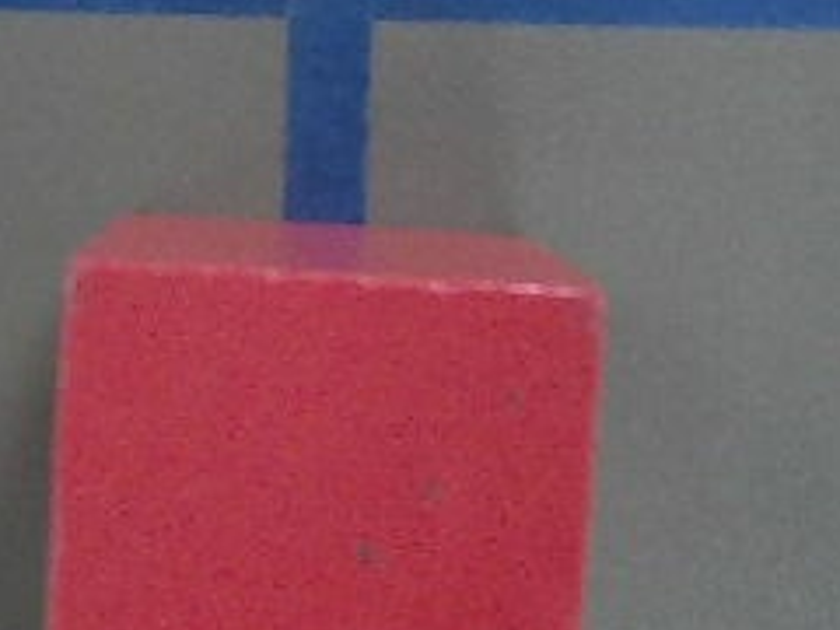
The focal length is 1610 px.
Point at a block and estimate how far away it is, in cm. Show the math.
Position in the image: (327, 432)
Edge pixels: (52, 500), (587, 534)
Span in the image = √((587 - 52)² + (534 - 500)²) = 536 px
Real span ≈ 4.9 cm
Distance from the camera = focal length × real span / span in the image = 1610 × 4.9 / 536 = 14.7 cm
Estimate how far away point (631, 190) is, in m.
0.194
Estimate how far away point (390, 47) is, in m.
0.192
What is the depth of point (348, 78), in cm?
19.3
